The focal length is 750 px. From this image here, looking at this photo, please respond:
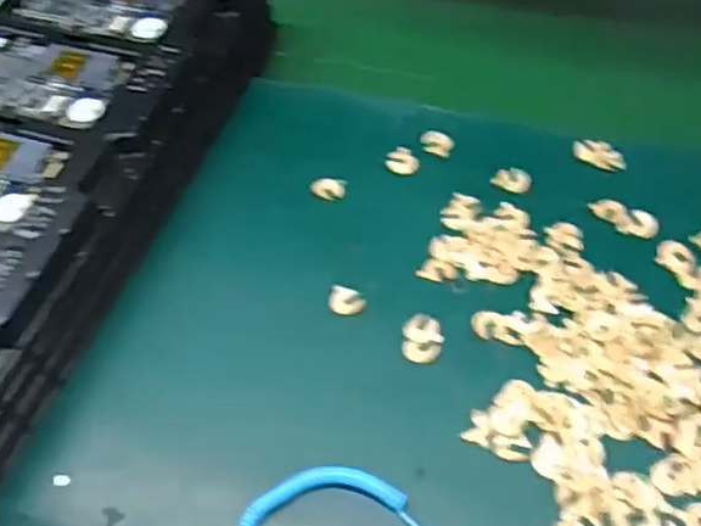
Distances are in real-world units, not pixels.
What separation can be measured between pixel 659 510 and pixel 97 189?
0.34 meters

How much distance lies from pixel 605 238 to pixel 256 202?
219mm

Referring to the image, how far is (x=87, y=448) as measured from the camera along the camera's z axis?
0.41m

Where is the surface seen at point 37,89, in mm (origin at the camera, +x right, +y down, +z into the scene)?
(-200, -111, 469)

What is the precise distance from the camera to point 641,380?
15.76 inches

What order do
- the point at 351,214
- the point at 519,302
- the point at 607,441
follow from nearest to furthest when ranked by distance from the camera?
1. the point at 607,441
2. the point at 519,302
3. the point at 351,214

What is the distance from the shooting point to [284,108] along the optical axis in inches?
20.73

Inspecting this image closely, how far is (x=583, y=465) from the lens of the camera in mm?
379

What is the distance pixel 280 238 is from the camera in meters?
0.47

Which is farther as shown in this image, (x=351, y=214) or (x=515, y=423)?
(x=351, y=214)

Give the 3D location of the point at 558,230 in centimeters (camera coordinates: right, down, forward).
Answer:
(12.5, -2.0, 45.4)

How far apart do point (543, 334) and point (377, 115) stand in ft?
0.64

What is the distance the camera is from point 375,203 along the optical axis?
480mm

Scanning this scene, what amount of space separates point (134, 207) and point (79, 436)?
0.447 feet

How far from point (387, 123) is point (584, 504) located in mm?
271

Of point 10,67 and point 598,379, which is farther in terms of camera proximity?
point 10,67

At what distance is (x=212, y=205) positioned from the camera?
19.15 inches

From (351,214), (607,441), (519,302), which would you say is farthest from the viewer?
(351,214)

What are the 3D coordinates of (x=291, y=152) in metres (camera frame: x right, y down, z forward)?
(-0.040, -0.075, 0.505)

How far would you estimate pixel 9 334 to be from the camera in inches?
15.03

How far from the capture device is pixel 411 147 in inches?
19.69

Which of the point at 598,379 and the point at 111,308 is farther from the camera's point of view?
the point at 111,308

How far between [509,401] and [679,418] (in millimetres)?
85
